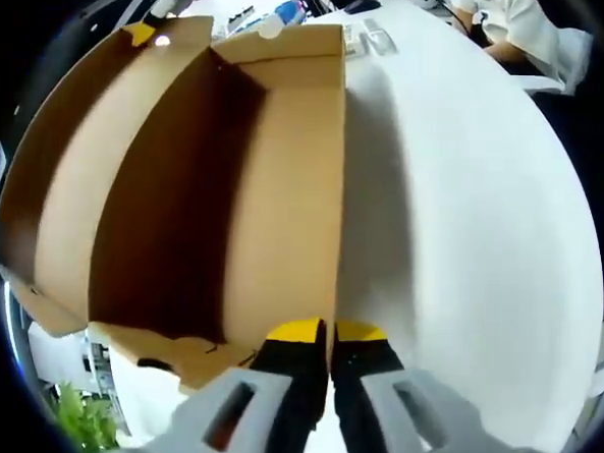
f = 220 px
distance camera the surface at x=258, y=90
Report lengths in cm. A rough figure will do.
The surface at x=258, y=90 sits about 22cm away.

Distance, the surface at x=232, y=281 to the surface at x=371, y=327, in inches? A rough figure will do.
Close to 5in.

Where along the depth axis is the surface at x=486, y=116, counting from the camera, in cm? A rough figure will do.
The surface at x=486, y=116 sits about 13cm away.

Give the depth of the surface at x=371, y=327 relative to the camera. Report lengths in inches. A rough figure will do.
Depth: 4in.

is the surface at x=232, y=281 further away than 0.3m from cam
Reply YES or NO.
NO

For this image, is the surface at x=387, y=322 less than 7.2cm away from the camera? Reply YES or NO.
NO

